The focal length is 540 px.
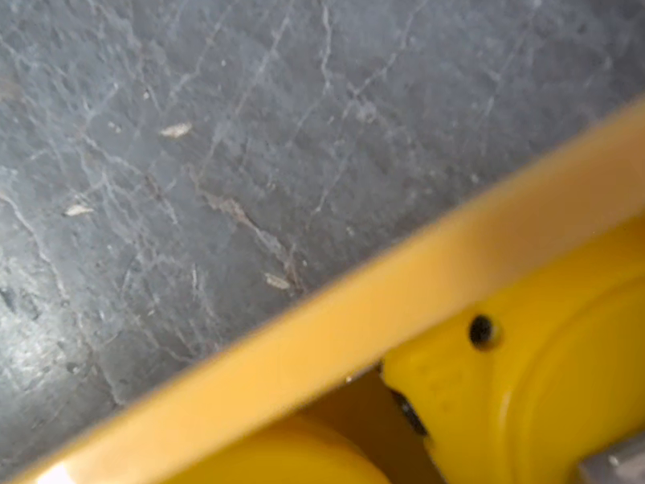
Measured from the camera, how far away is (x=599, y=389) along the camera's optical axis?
75mm

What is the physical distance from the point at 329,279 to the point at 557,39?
0.183 ft

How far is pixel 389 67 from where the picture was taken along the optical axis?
0.104m

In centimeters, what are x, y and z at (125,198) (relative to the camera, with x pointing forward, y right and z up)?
(10.3, -3.9, 0.8)

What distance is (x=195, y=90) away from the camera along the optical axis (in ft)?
0.337

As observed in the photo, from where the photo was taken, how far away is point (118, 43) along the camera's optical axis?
0.333ft

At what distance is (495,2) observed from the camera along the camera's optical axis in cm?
10.4

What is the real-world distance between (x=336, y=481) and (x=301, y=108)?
62 millimetres

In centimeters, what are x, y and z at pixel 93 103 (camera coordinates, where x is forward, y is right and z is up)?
(10.2, -4.5, 2.5)

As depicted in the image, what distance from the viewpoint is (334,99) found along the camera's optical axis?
104mm

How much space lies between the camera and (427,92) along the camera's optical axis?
0.344 feet

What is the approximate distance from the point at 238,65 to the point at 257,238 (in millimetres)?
30

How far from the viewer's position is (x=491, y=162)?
10.6 cm

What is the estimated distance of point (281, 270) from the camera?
10.6 centimetres

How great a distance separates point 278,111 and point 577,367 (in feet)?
0.208

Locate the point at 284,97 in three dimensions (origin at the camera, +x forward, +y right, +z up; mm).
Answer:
(104, -8, 25)

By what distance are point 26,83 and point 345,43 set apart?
0.062 metres
